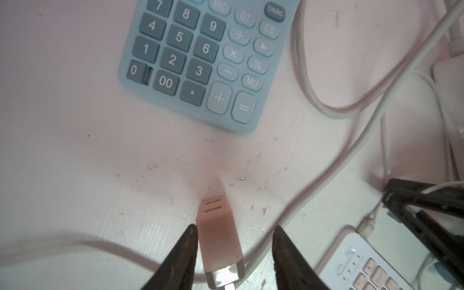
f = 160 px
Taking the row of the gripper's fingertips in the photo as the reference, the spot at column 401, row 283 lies below it.
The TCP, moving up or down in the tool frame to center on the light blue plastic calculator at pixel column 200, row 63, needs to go 8.3cm up.
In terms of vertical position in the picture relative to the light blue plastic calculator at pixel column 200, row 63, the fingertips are further down.
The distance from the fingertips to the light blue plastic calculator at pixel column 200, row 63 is 11.6cm.
